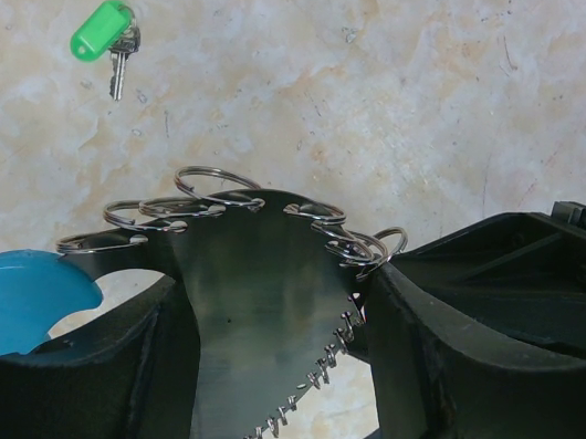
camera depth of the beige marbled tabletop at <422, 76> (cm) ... 32
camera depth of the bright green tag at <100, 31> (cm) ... 28
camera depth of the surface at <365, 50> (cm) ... 31
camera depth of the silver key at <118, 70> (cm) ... 29
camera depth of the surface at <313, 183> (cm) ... 32
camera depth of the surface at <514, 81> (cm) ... 33
